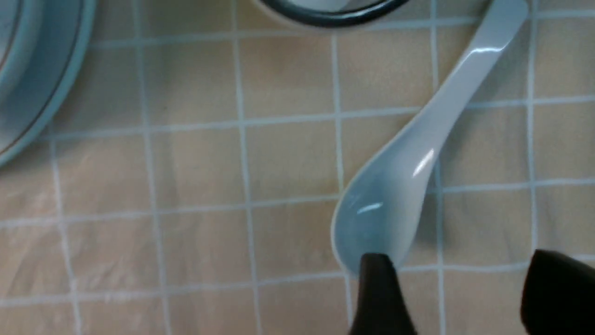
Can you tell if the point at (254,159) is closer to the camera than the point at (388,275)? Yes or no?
no

